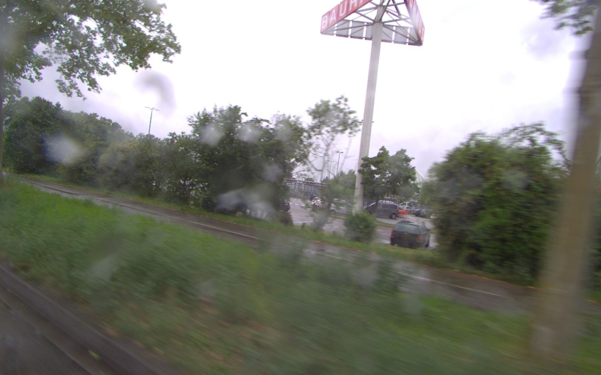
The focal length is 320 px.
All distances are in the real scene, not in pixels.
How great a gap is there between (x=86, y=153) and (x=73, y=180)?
233 centimetres

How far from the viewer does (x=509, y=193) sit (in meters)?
8.30

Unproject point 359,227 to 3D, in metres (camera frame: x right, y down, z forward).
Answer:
(2.15, 1.41, 11.67)

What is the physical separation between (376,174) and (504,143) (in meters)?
19.8

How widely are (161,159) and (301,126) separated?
9.51 metres

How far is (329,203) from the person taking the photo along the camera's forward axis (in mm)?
13035

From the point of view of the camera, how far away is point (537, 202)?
8188mm

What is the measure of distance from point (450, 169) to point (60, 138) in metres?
32.0

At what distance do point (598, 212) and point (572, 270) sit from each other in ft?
1.59

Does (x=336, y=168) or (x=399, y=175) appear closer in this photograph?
(x=336, y=168)

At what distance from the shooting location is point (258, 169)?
13.7m

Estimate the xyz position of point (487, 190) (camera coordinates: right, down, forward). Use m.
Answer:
(4.93, 0.06, 8.45)

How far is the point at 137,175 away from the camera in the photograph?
745 inches

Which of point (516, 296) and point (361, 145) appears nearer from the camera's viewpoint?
point (516, 296)

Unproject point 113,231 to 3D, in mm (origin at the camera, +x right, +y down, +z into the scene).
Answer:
(-3449, 789, 5892)

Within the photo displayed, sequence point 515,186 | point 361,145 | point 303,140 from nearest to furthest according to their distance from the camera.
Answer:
point 515,186, point 303,140, point 361,145

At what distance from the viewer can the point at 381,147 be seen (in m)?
31.9

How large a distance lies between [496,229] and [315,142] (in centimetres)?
722

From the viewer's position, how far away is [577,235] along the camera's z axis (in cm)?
258

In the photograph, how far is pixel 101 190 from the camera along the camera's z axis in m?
19.6

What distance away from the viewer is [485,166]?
9037mm

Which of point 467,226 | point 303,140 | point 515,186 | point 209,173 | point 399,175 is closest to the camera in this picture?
point 515,186
